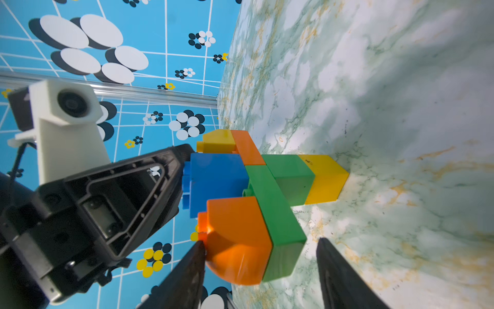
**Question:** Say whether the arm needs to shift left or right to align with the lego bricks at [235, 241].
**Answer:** Left.

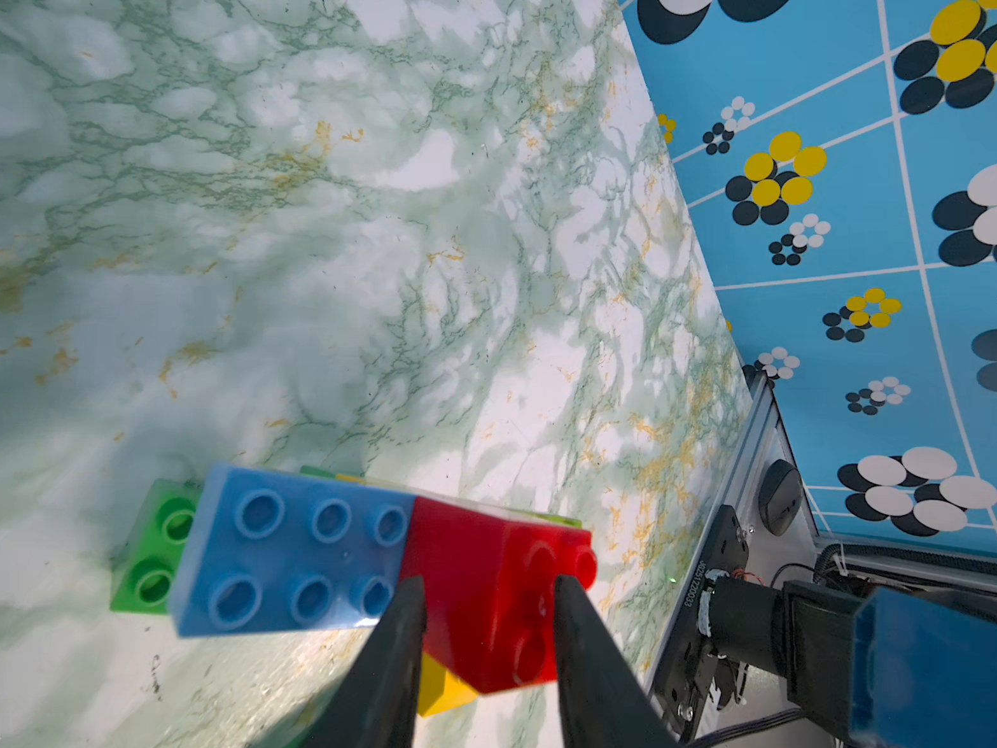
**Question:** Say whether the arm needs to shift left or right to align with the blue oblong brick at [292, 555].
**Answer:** Left.

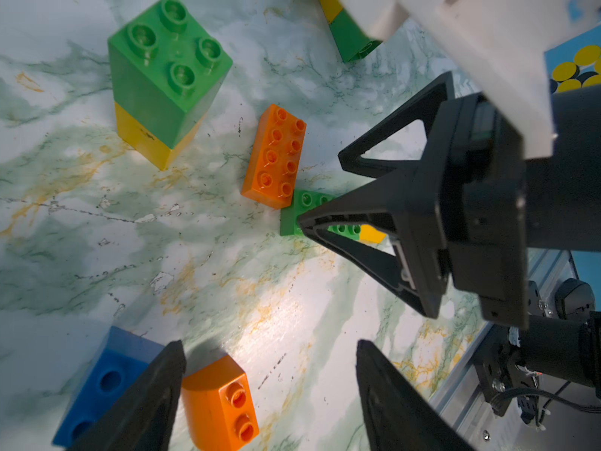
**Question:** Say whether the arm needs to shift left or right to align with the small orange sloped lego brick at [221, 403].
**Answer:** Left.

